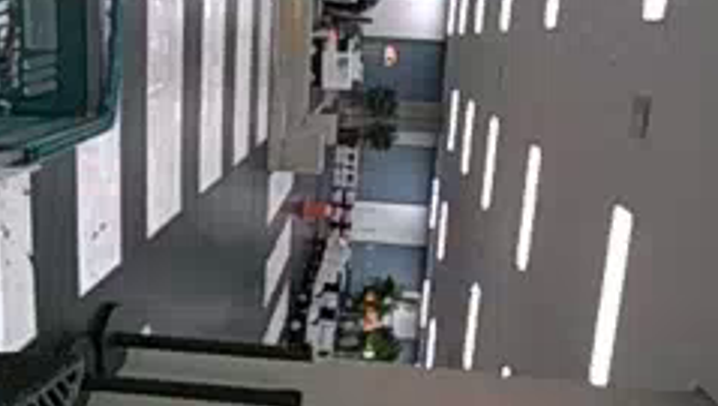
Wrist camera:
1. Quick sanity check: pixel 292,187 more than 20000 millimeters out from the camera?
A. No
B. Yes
A
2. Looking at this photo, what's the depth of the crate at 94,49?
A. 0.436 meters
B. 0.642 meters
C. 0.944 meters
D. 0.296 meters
A
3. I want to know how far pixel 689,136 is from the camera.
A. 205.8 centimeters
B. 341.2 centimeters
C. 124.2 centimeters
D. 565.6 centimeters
B
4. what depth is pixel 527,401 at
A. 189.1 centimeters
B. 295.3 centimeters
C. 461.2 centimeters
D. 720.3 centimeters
B
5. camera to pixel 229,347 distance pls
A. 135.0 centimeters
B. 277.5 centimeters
B
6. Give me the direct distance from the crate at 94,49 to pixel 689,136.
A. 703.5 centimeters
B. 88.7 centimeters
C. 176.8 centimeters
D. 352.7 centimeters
D
